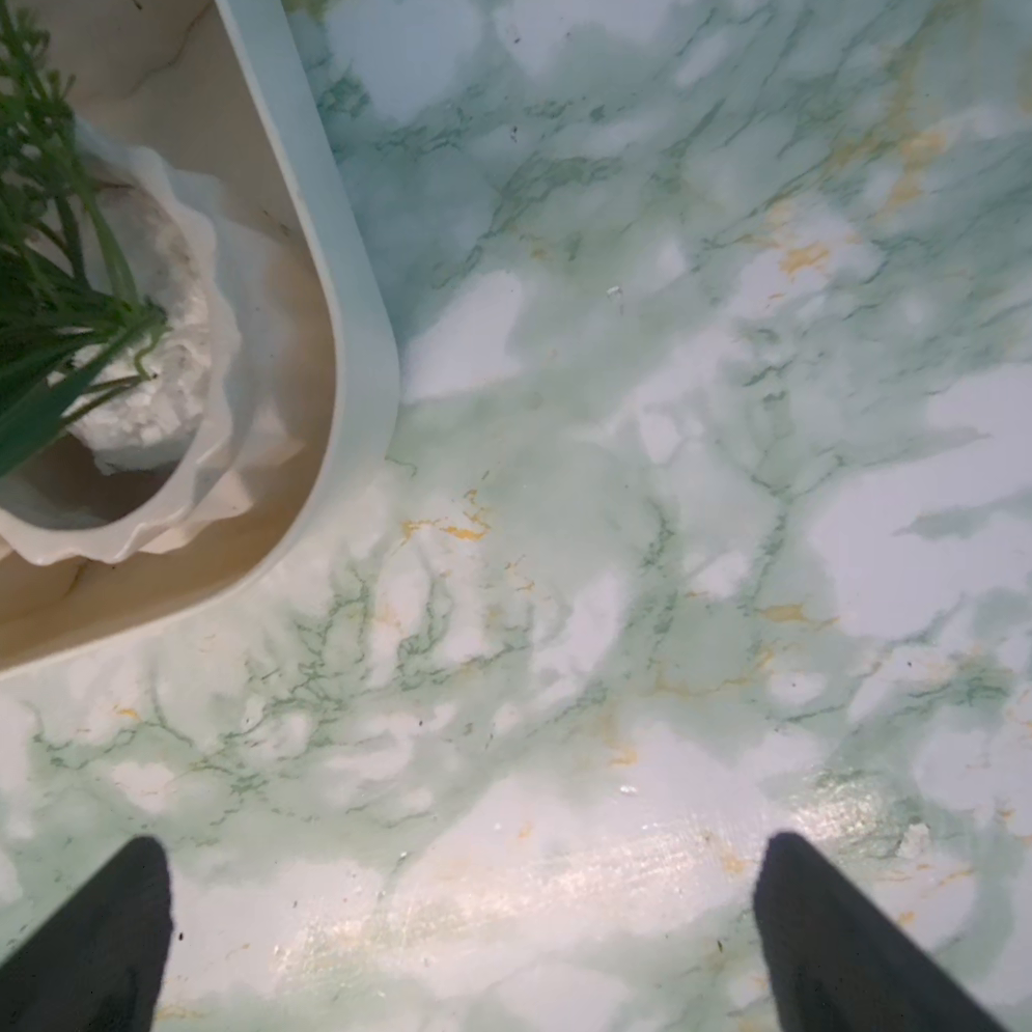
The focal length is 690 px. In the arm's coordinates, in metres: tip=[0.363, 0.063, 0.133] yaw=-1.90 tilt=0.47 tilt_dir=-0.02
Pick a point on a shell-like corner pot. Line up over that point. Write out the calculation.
Shell-like corner pot: pixel (156, 386)
Spot straight below the gripper: (509, 650)
Error right in the picture ≈ -0.075 m
Error up in the picture ≈ 0.069 m
Picture right, in the arm's axes = (cos(yaw), sin(yaw)) = (cos(-1.90), sin(-1.90)) = (-0.323, -0.946)
Picture up, in the arm's axes = (-sin(yaw), cos(yaw)) = (0.946, -0.323)
Move = error right × picture right + error up × picture up = -0.075 × (-0.323, -0.946) + 0.069 × (0.946, -0.323) = (0.089, 0.049) m
New position = tip + move = (0.363, 0.063) + (0.089, 0.049) = (0.452, 0.112) m
Length of the move = √(0.089² + 0.049²) = 0.102 m
Lined up before the move (within 0.02 m)? 0.102 ≥ 0.02, so no
